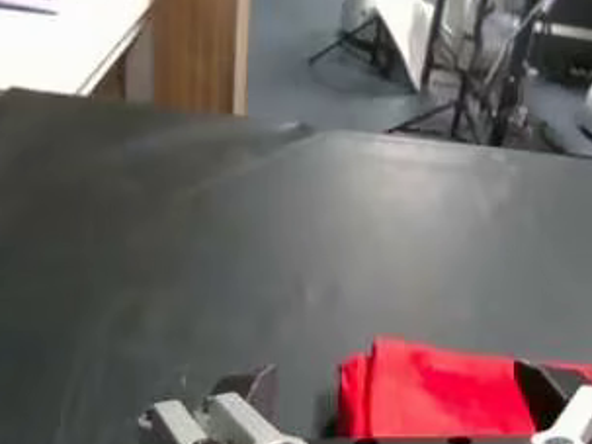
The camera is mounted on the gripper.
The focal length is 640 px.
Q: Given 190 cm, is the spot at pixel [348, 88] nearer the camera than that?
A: no
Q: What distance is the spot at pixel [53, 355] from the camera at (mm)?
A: 290 mm
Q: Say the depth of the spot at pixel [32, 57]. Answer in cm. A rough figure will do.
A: 62 cm
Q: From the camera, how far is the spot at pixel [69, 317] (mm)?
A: 311 mm
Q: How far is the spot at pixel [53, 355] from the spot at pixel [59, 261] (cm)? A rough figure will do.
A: 7 cm
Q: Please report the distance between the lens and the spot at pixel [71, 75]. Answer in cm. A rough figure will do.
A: 62 cm
